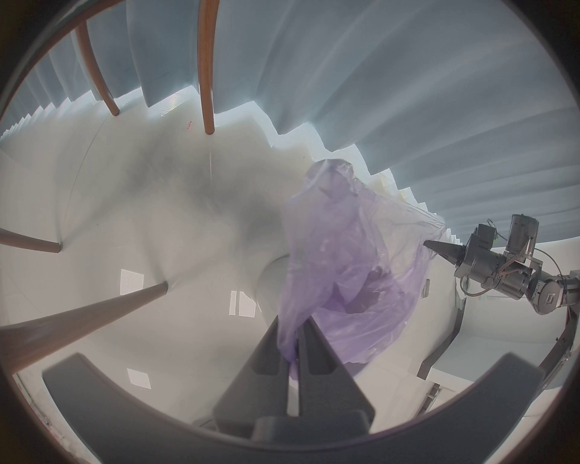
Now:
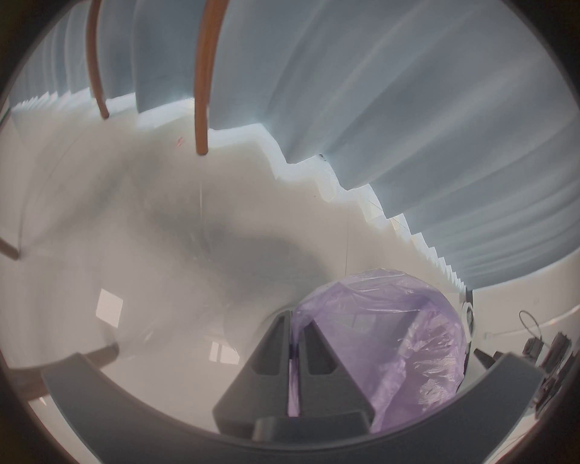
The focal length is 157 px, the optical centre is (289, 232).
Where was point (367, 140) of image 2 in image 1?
[344, 110]
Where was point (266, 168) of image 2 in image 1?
[262, 139]
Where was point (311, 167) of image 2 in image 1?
[300, 134]
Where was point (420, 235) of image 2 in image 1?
[408, 190]
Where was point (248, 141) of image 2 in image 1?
[245, 118]
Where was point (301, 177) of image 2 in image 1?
[292, 143]
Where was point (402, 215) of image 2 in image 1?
[389, 171]
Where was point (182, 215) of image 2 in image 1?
[203, 184]
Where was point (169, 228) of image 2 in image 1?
[195, 195]
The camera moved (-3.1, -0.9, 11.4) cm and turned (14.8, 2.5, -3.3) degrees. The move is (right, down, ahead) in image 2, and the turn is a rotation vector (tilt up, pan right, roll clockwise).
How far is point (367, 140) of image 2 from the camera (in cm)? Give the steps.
In image 1: (344, 110)
Lens distortion: too large to triangulate
Depth ~ 31.0 cm
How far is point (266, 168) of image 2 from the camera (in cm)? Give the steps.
In image 1: (262, 139)
Lens distortion: too large to triangulate
Depth ~ 36.8 cm
